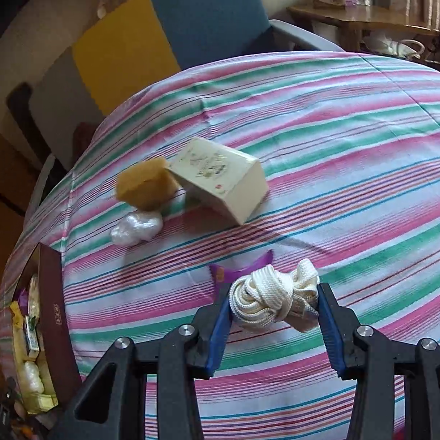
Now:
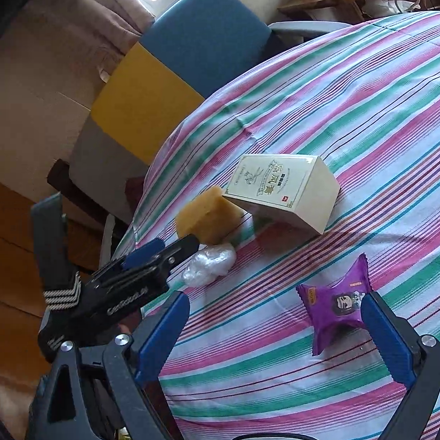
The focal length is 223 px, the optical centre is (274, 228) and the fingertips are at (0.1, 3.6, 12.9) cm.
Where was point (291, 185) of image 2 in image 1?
[228, 176]
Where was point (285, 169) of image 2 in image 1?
[227, 162]
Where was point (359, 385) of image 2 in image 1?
[251, 363]
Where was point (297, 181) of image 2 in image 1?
[234, 175]
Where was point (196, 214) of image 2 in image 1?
[137, 178]
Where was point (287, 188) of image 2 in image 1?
[223, 178]
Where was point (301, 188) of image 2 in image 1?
[235, 181]
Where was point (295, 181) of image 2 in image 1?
[232, 174]
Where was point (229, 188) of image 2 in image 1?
[173, 163]
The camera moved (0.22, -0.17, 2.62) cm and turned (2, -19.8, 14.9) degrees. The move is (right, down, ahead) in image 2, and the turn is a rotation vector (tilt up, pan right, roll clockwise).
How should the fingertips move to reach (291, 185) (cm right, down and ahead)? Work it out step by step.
In image 1: (228, 176)
Lens distortion: small
Without the rotation = (228, 176) rotated by (-2, 19.8, -14.9) degrees = (295, 188)
Shift in x = 295 − 291 = 4 px, too small to triangulate
Estimated depth ≈ 17.0 cm
Right of the camera = (x − centre x) × depth / focal length = (291 − 274) × 17.0 / 223 = 1.3 cm
Down from the camera = (y − centre y) × depth / focal length = (185 − 228) × 17.0 / 223 = -3.3 cm
Offset = (right, down, depth) − fingertips = (1.3, -3.3, 17.0) − (0.1, 3.6, 12.9) = (1.2, -6.9, 4.1) cm
Would the fingertips close on that exact spot? no
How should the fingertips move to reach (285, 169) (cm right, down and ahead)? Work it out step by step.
In image 1: (227, 162)
Lens distortion: small
Without the rotation = (227, 162) rotated by (-2, 19.8, -14.9) degrees = (290, 176)
Shift in y = 176 − 169 = 7 px, too small to triangulate
Estimated depth ≈ 18.0 cm
Right of the camera = (x − centre x) × depth / focal length = (285 − 274) × 18.0 / 223 = 0.9 cm
Down from the camera = (y − centre y) × depth / focal length = (169 − 228) × 18.0 / 223 = -4.8 cm
Offset = (right, down, depth) − fingertips = (0.9, -4.8, 18.0) − (0.1, 3.6, 12.9) = (0.8, -8.4, 5.1) cm
Would the fingertips close on that exact spot? no
